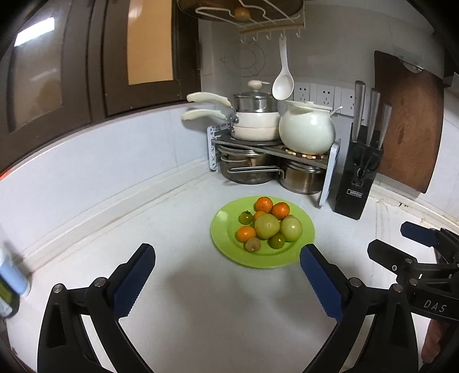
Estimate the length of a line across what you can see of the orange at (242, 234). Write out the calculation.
Actual size ≈ 3.8 cm
Endpoints: (236, 238), (254, 228)
Size in pixels = √((254 - 236)² + (238 - 228)²) = 21 px
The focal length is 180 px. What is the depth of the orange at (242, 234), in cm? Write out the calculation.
Depth = focal length · actual size / size in pixels = 180 · 3.8 / 21 = 32.6 cm
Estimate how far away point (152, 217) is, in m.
0.422
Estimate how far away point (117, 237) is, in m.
0.356
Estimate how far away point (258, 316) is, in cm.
21.2
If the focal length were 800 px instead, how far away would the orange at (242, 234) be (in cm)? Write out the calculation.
Depth = focal length · actual size / size in pixels = 800 · 3.8 / 21 = 144.8 cm
